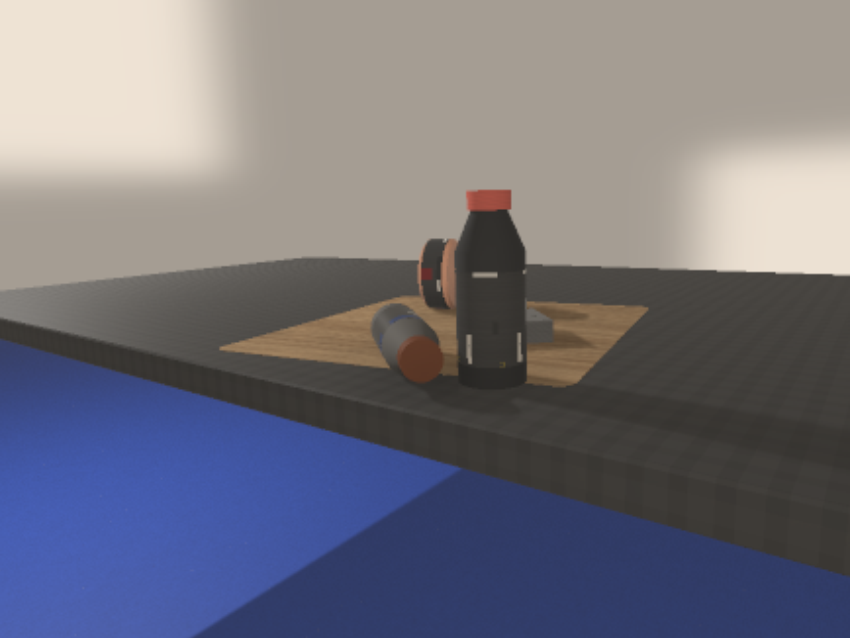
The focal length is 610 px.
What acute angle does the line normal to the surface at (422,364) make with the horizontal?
0 deg
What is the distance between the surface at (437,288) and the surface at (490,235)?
0.305m
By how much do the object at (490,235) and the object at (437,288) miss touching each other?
0.248m
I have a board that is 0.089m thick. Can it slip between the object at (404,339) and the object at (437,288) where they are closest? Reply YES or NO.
YES
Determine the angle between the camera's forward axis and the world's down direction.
80 deg
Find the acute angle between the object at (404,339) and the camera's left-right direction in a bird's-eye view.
79 deg
